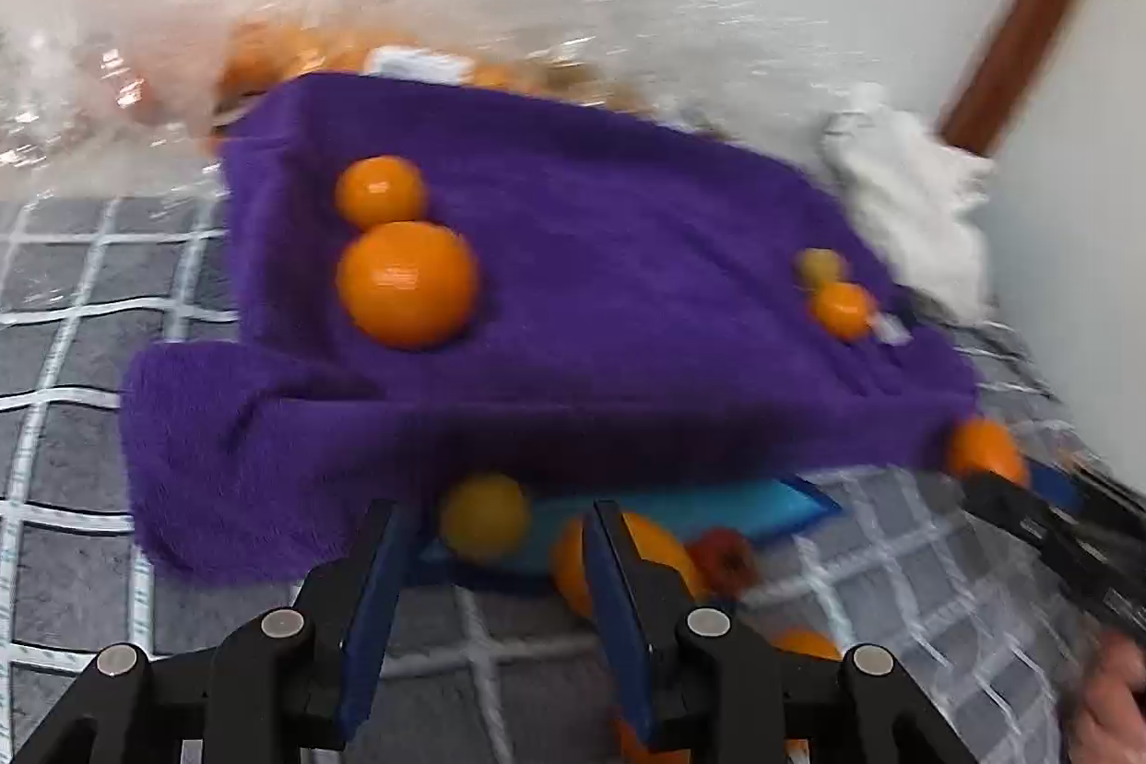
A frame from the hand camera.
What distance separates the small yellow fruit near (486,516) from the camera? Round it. 14 centimeters.
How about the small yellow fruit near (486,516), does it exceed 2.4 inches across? No.
